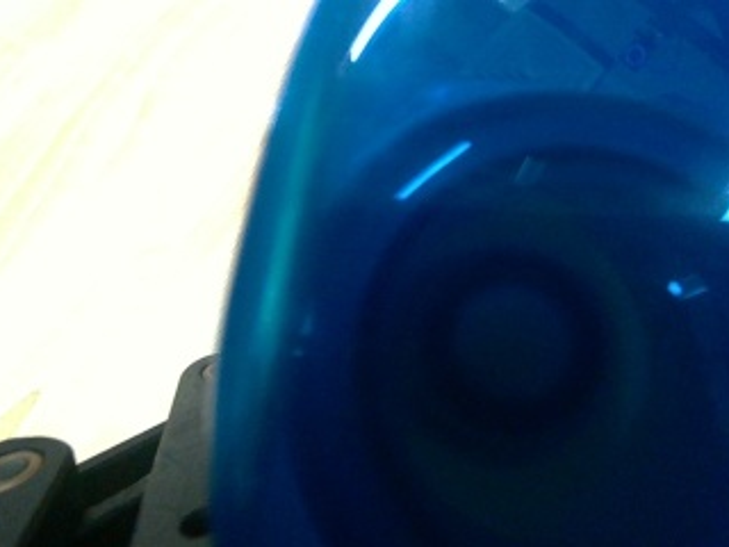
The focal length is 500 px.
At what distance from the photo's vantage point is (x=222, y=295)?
0.759 ft

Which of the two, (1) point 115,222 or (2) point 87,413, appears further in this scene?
(1) point 115,222

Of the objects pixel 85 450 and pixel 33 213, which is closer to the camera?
pixel 85 450

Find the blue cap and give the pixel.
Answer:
[541,308]

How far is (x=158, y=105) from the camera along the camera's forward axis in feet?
0.841

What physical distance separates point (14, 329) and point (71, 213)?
0.060 meters

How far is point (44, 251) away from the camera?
9.53 inches

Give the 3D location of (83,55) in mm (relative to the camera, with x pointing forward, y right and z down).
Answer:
(266, -148, -115)

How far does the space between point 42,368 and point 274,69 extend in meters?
0.181

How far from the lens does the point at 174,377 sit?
0.224 m

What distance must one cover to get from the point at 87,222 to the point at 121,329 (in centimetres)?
5.7

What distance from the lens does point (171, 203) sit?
0.799ft

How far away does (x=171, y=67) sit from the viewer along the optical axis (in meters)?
0.261

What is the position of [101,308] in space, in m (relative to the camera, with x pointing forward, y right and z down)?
(0.234, -0.122, 0.016)

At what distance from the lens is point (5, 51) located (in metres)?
0.270

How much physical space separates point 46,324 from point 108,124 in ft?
0.339

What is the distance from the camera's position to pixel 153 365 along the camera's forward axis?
8.90 inches
